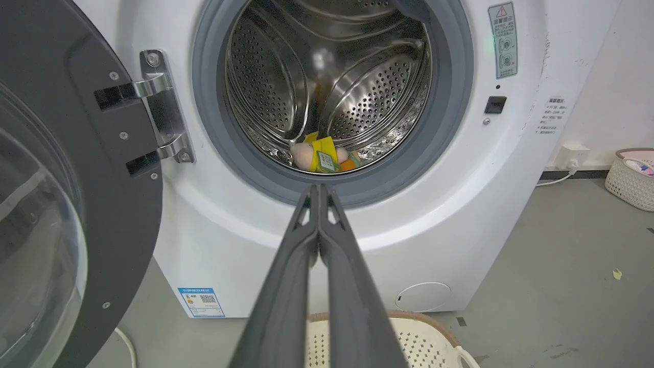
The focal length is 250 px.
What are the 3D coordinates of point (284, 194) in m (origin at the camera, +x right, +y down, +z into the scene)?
(-0.059, 0.025, 0.378)

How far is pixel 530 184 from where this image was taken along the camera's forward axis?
1.155 feet

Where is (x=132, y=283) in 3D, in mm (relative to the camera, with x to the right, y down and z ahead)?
(-231, 127, 293)

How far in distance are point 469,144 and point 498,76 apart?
9.1 cm

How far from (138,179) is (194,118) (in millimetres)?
97

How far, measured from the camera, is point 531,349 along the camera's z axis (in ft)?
1.62

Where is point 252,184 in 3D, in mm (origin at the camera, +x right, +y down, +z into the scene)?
(-105, 9, 366)

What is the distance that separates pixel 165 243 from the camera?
1.325ft

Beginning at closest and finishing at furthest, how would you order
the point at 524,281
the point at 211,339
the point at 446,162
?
the point at 446,162 < the point at 211,339 < the point at 524,281

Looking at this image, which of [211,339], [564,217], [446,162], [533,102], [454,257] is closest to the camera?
[533,102]

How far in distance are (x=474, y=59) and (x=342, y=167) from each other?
284 millimetres

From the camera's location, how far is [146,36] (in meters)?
0.26

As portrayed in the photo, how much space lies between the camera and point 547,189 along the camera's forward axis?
93.4 cm

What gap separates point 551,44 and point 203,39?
1.235ft

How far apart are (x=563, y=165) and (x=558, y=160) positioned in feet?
0.10

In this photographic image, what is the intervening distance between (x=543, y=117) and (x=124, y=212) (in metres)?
0.50

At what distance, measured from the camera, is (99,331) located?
268mm

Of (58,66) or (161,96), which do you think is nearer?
(58,66)

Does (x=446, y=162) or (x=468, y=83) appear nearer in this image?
(x=468, y=83)

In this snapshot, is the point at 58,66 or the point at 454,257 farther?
the point at 454,257

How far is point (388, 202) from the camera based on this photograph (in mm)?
393

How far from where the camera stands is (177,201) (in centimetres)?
35.9

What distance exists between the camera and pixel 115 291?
0.28m
